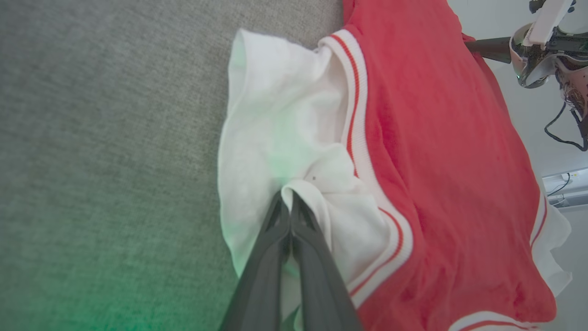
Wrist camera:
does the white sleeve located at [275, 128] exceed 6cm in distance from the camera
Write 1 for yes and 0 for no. 1
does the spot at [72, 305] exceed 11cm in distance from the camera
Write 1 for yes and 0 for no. 0
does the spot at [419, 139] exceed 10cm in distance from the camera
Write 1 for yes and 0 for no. 1
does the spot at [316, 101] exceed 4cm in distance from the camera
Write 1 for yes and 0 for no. 1
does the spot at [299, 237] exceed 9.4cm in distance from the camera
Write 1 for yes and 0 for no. 0
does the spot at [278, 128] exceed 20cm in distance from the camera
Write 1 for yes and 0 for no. 0
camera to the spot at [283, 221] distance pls About 8cm.
